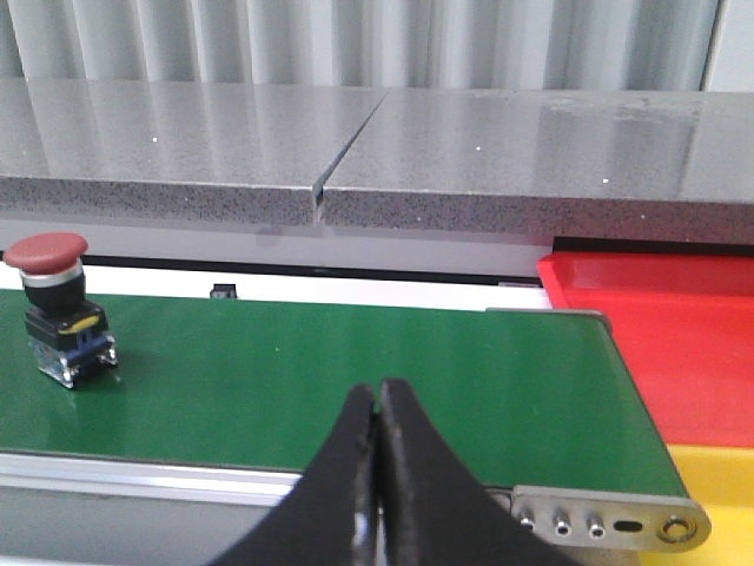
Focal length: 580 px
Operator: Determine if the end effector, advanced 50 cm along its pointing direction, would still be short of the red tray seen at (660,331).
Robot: No.
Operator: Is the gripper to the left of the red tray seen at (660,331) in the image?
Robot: Yes.
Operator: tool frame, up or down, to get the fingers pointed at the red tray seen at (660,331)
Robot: Down.
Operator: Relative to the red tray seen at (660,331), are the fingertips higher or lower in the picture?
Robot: Lower.
